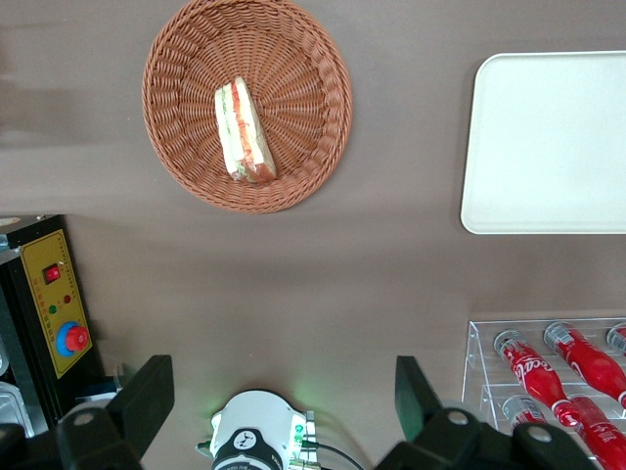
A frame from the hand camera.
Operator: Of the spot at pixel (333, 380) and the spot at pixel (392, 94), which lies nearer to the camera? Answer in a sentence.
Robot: The closer one is the spot at pixel (392, 94).
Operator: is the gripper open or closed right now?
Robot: it's open
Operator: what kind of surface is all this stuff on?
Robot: a plain greyish-brown tabletop
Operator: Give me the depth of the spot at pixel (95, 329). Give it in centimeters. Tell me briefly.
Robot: Roughly 71.0 cm.
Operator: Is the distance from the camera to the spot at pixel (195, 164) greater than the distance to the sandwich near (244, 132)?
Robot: yes
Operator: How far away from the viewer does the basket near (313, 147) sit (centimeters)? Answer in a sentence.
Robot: It's about 57.2 cm away.
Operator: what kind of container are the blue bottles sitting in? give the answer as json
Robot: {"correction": "the bottles are red, not blue", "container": "clear plastic bin"}
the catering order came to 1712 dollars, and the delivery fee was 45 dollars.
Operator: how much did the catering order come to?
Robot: 1712 dollars
